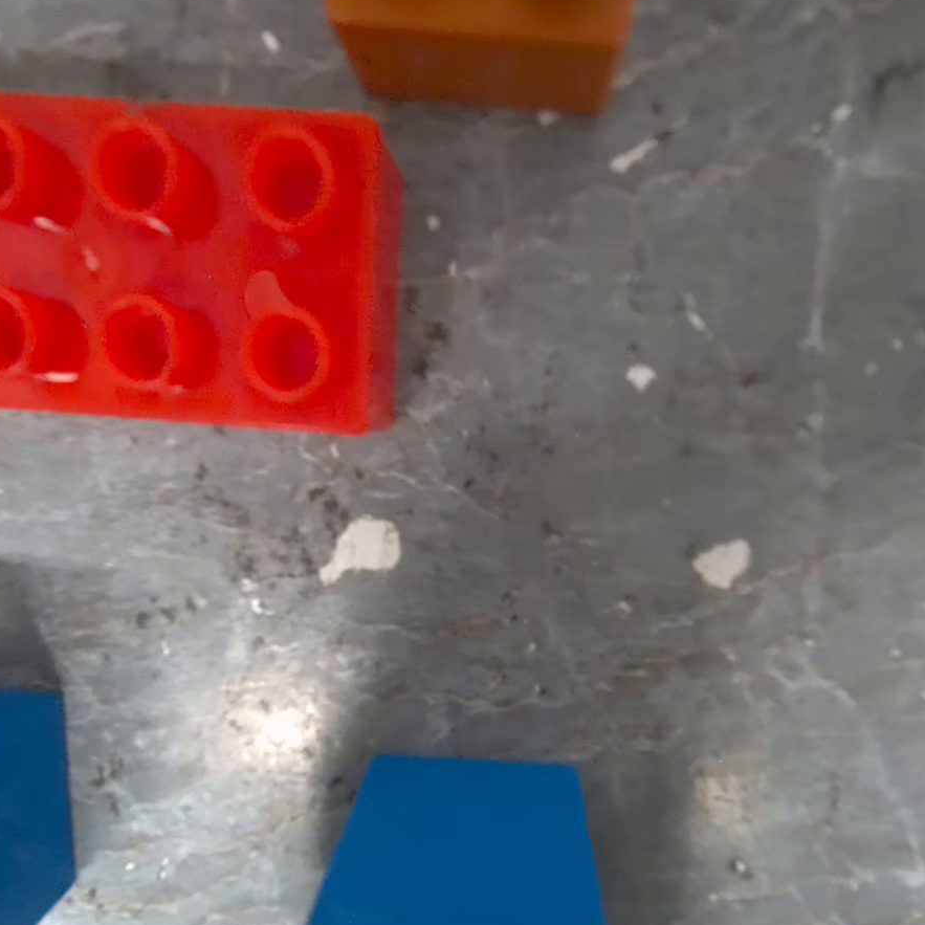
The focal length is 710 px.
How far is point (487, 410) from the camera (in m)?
0.098
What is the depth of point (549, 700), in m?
0.106
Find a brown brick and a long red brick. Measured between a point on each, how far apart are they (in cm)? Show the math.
Brown brick: at (483, 21), depth ≈ 7.3 cm
Long red brick: at (95, 260), depth ≈ 8.3 cm
Difference in the image plane ≈ 4.9 cm
Depth difference = 8.3 - 7.3 = 1.0 cm
Total distance = sqrt(difference in the image plane^2 + depth difference^2) = sqrt(4.9^2 + 1.0^2) = 5.0 cm
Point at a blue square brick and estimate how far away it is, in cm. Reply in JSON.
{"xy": [454, 915], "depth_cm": 7.5}
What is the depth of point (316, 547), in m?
0.104
